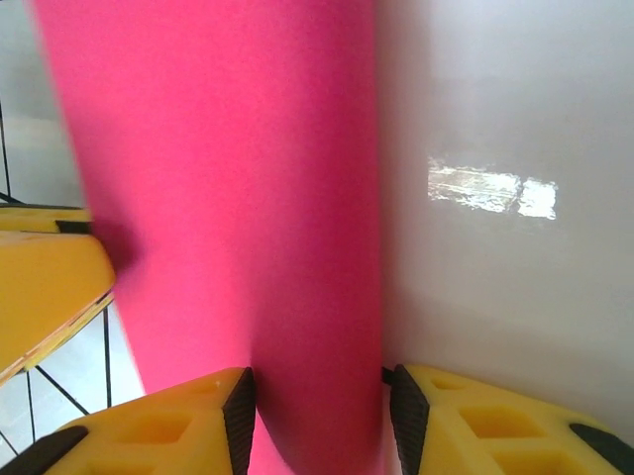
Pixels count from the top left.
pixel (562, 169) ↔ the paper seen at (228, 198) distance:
6.8 cm
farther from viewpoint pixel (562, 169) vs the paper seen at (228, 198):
the paper seen at (228, 198)
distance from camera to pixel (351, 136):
7.7 cm
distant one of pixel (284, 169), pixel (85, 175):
pixel (85, 175)
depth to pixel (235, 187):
8.9 cm
